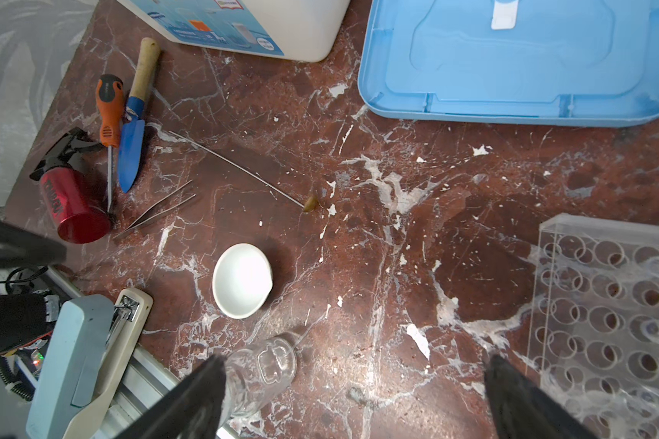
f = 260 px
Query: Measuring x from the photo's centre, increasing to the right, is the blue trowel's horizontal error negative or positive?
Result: negative
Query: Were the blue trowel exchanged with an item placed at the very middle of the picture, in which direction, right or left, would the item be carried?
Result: left
